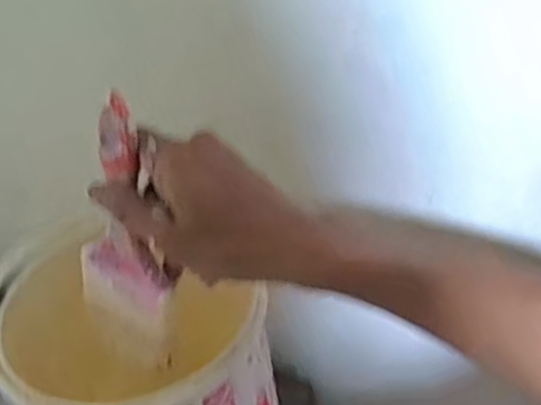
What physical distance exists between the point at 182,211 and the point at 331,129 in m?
0.146

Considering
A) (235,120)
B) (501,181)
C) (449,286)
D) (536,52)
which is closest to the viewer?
(449,286)

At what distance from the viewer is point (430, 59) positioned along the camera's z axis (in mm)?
423

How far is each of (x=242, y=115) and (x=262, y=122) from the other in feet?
0.057

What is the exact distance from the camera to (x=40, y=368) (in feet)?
1.698

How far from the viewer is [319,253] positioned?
345mm

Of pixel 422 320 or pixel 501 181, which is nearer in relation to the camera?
pixel 422 320

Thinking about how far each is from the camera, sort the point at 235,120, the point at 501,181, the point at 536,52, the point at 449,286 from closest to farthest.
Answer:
the point at 449,286 < the point at 536,52 < the point at 501,181 < the point at 235,120

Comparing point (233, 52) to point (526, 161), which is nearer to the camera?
point (526, 161)

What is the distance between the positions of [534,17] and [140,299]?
0.960ft

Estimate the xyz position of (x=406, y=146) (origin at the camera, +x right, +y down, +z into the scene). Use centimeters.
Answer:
(9.1, -3.7, 45.0)

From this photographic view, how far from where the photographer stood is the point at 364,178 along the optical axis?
1.552ft

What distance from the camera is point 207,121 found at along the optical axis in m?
0.512

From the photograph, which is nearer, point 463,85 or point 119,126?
point 119,126

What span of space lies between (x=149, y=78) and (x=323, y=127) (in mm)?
145

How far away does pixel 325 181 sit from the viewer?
481 millimetres

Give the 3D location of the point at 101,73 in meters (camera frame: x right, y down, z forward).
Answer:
(-0.131, -0.100, 0.527)

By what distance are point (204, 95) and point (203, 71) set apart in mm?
17

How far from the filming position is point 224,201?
35.4 cm

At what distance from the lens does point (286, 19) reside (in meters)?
0.445

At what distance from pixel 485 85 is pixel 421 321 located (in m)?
0.160

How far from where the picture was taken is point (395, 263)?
0.341 m

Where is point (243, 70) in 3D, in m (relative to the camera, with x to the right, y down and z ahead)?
(-0.019, -0.093, 0.477)
